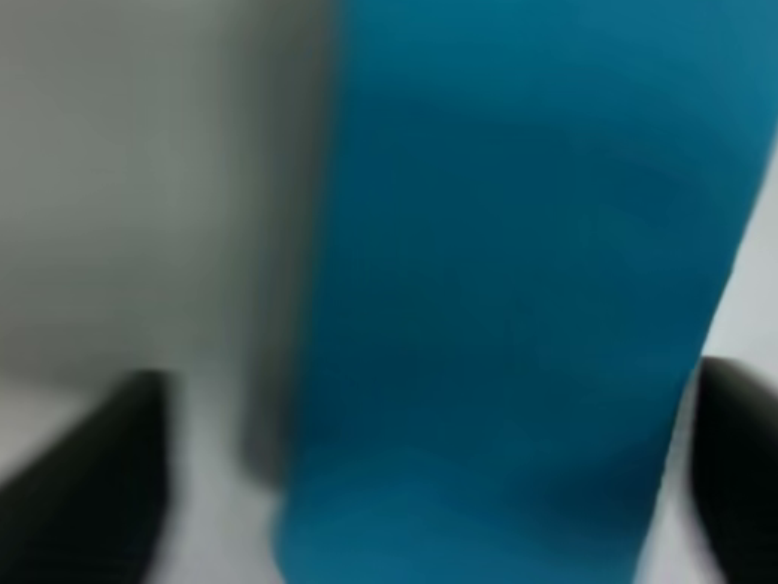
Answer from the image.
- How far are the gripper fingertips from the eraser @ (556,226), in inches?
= 1.4
